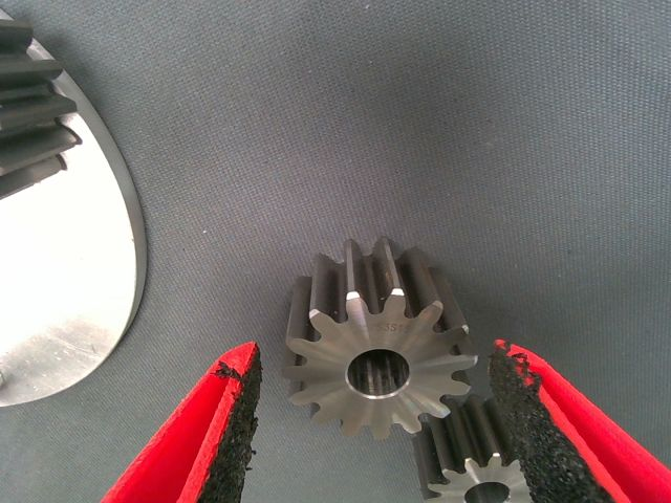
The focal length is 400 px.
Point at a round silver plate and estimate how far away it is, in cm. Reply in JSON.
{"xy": [73, 250], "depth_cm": 10.5}
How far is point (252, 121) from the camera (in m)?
0.098
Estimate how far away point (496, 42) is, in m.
0.090
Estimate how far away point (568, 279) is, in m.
0.117
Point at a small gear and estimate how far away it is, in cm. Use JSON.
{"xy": [379, 330], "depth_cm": 8.9}
